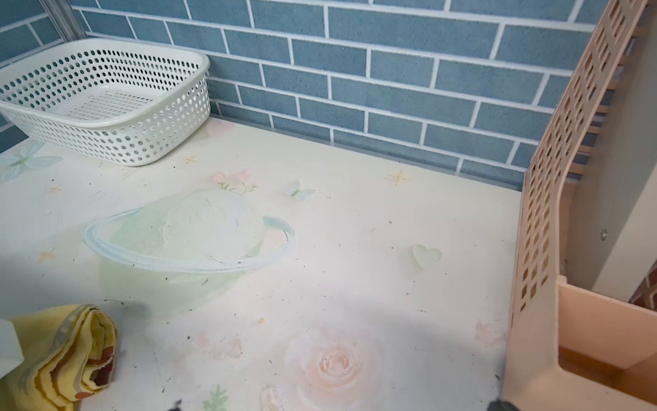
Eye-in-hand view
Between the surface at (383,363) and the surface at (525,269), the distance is 17cm.
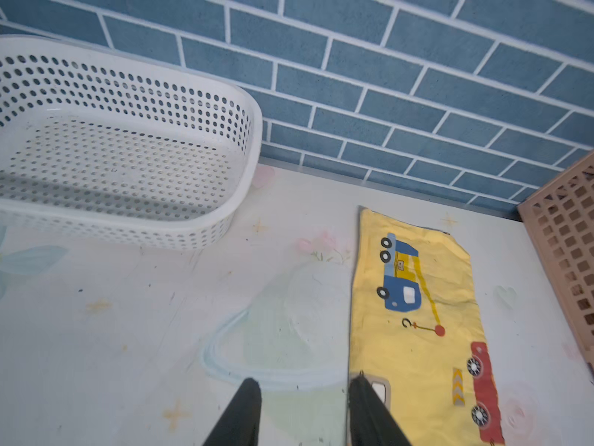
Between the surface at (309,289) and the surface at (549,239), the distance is 40cm.
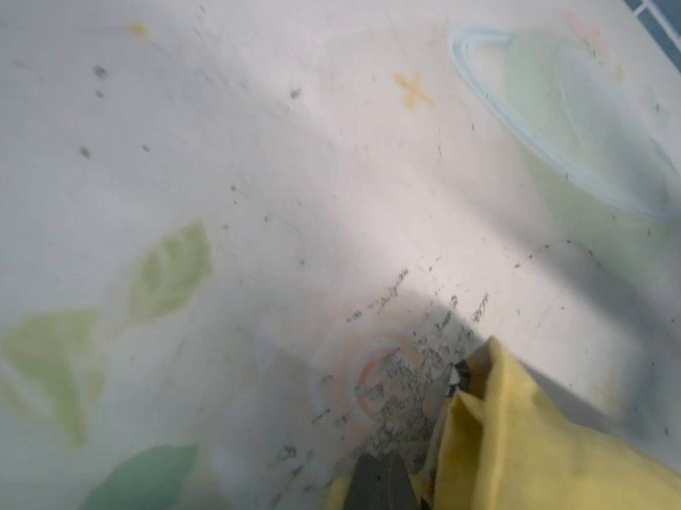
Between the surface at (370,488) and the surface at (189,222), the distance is 9cm.
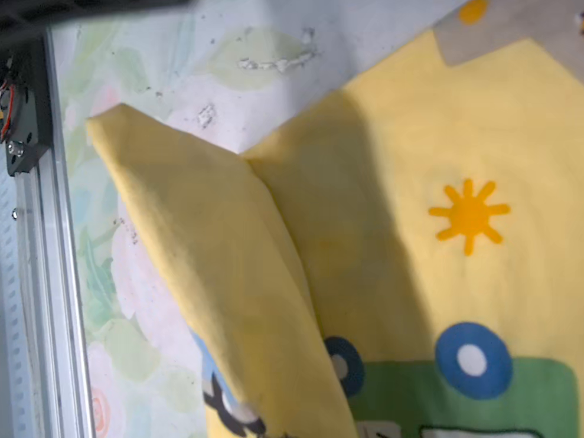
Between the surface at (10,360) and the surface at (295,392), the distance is 33cm.
